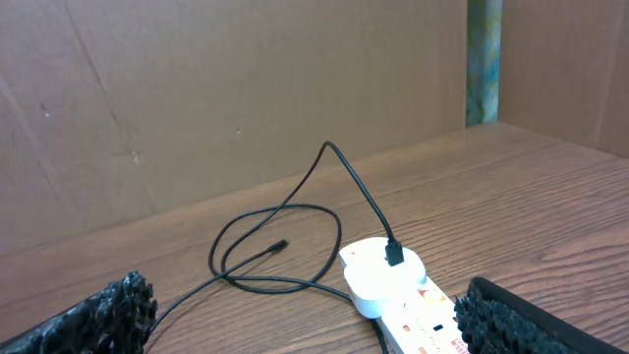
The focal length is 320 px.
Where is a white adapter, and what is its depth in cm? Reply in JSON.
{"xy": [398, 298], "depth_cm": 26.9}
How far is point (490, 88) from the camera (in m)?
0.662
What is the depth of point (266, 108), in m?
0.584
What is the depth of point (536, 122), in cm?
58.7
